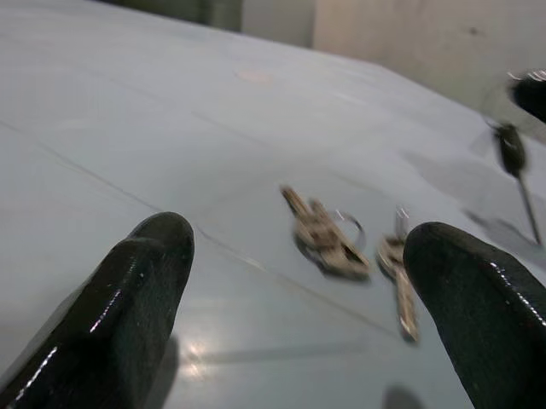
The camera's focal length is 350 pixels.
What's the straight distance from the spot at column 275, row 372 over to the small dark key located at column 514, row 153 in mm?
199 mm
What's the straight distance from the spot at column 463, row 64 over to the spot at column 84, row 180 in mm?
945 mm
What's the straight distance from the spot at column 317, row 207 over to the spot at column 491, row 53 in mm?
873 mm
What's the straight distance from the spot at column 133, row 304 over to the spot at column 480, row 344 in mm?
69 mm
